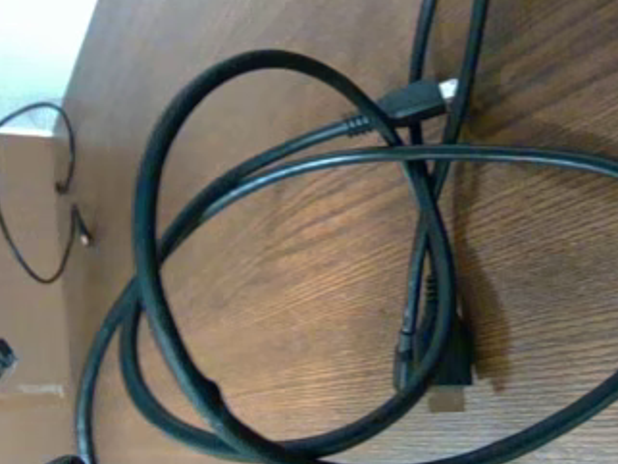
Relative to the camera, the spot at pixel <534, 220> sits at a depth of 20 cm.
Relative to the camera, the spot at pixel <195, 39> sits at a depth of 50 cm.
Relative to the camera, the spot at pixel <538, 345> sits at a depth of 20 cm.
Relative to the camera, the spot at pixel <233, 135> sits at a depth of 43 cm.
